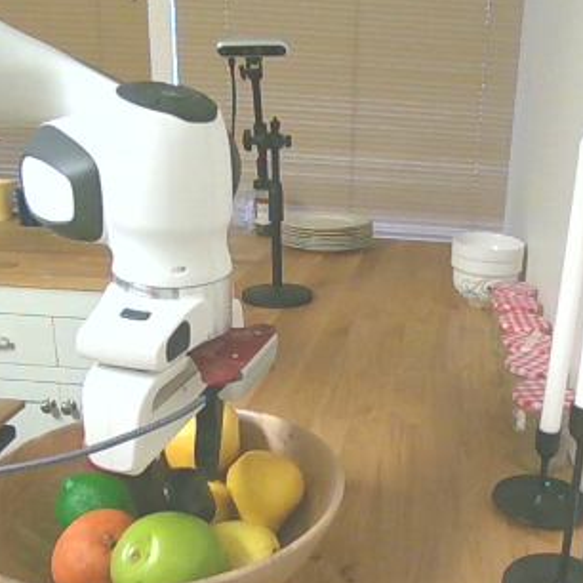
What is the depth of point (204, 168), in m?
0.505
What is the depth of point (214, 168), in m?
0.511
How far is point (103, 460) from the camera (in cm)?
51.6
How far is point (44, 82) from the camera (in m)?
0.672
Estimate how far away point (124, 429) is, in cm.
50.4
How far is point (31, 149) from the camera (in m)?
0.534
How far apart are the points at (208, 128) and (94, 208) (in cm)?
10.1
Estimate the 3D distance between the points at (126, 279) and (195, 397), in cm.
11.9
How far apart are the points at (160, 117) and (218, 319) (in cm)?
15.0
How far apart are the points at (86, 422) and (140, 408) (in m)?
0.039
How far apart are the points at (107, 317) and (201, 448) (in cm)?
19.3
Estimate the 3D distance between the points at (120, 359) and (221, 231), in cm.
11.5
